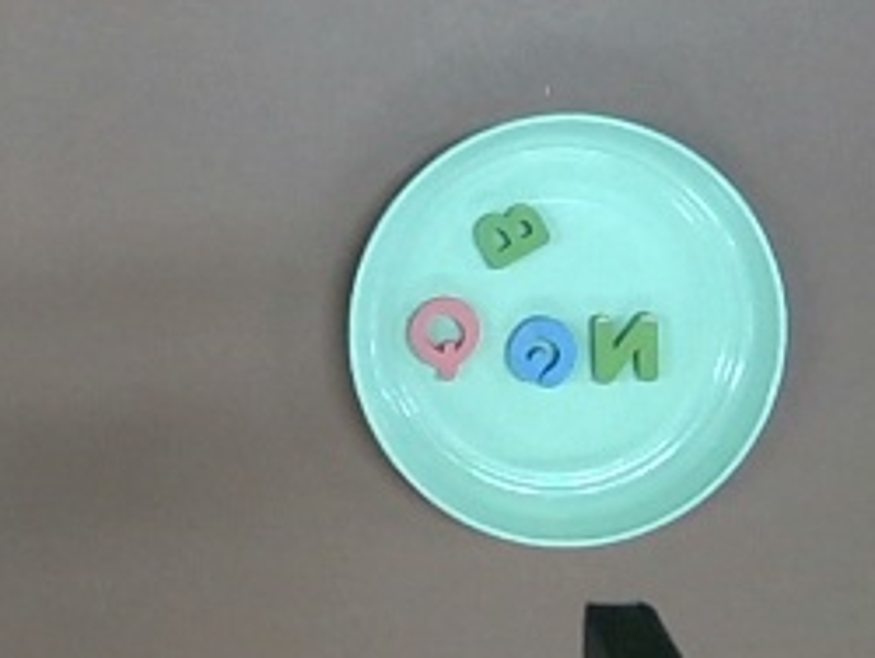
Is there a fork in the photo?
No, there's no fork.
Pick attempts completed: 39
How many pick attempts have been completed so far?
So far, 39 pick attempts have been completed.
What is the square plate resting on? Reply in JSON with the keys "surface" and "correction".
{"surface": "a plain brownish-grey surface", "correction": "the plate is round, not square"}
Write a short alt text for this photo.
Colourful toy letters lie on a round, shiny plate on a plain brownish-grey surface.
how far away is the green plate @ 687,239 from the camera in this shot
roughly 62.5 cm
